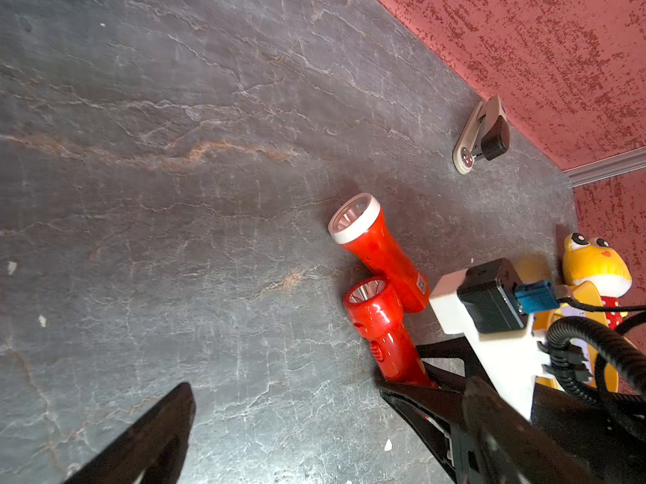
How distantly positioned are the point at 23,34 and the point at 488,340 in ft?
1.03

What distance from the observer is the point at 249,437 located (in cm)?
18.7

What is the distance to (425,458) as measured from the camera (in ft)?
0.88

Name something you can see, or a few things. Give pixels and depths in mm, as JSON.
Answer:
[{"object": "white-headed red flashlight", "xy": [376, 247], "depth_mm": 225}]

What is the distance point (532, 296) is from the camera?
15.1cm

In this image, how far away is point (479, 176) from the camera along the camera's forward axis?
416 millimetres

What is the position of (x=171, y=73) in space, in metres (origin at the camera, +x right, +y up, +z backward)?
(-0.108, 0.114, -0.198)

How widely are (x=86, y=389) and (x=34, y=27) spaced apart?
0.642ft

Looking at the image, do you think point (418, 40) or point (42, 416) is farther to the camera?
point (418, 40)

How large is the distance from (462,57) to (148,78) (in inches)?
18.25

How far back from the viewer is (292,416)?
20.5cm

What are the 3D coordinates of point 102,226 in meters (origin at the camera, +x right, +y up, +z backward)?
(-0.129, 0.008, -0.163)

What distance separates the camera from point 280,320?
0.21 meters

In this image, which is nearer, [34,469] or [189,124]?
[34,469]

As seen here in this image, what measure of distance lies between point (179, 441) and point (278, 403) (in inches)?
4.96

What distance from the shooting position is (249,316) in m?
0.20

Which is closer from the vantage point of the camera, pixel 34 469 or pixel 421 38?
pixel 34 469

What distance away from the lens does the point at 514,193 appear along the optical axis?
1.551 feet
